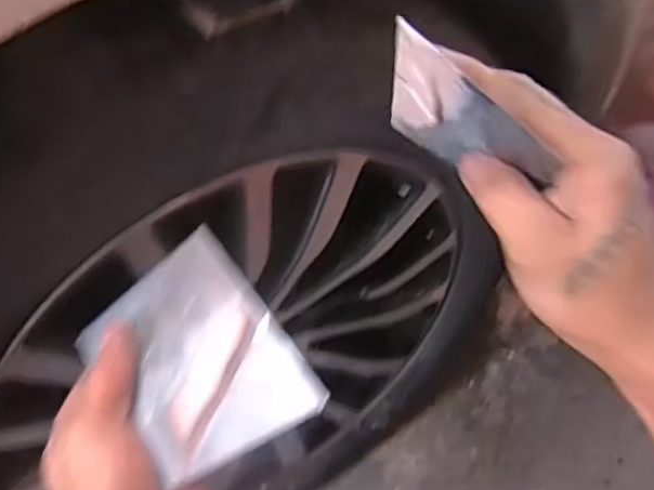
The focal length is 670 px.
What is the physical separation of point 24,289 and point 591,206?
13.01 inches

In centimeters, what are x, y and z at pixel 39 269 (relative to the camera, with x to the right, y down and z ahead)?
(-17.9, 1.6, 41.1)

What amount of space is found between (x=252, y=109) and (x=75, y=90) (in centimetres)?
10.4

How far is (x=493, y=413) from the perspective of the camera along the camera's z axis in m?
0.934

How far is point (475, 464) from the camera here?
91.4cm

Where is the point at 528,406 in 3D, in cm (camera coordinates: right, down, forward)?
(27.7, 22.2, 92.9)

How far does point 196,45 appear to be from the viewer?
37.5 centimetres

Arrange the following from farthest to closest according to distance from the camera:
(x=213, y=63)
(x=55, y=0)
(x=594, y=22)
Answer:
(x=594, y=22) > (x=213, y=63) > (x=55, y=0)

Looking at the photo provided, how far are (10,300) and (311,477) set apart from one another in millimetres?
544

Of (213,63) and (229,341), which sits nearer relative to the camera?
(229,341)

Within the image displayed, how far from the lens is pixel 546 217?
29.4cm

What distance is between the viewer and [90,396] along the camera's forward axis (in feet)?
1.060

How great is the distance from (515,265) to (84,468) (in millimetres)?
216

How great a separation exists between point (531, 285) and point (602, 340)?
3.7 centimetres

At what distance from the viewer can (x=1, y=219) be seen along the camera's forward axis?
0.376 metres

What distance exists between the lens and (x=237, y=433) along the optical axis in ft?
1.097

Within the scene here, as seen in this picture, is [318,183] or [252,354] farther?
[318,183]

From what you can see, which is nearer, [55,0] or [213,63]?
[55,0]

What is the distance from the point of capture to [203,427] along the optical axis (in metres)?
0.333

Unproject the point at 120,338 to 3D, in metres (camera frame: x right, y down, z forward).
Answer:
(-0.109, 0.049, 0.348)

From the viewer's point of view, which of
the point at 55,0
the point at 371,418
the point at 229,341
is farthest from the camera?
the point at 371,418

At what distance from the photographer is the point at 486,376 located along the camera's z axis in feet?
3.109
